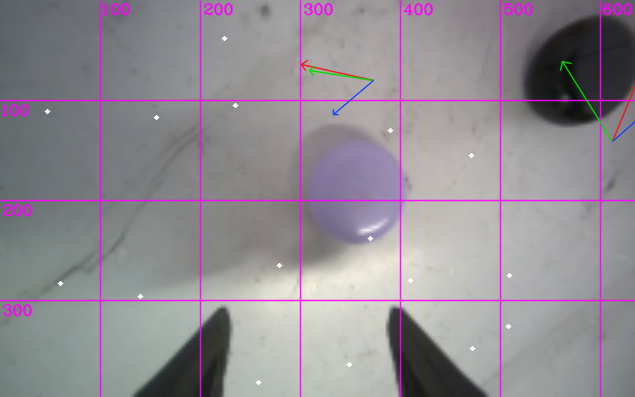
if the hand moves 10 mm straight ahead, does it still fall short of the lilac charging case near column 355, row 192 Yes
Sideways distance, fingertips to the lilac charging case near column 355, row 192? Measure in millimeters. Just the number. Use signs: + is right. 22
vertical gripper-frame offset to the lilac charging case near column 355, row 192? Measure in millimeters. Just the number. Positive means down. -42
